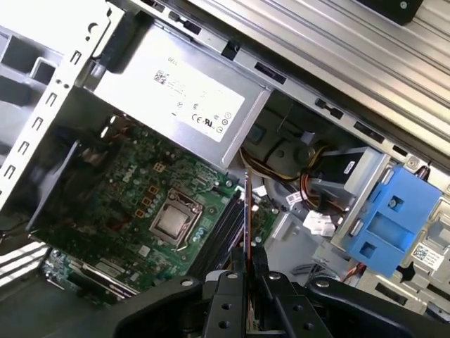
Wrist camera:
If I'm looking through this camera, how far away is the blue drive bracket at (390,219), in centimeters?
22.0 centimeters

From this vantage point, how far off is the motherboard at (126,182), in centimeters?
37.7 centimeters

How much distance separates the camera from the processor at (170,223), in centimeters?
37.3 centimeters

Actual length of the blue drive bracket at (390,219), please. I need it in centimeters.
8.0 centimeters

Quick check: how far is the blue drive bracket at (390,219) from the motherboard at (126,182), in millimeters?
310 millimeters

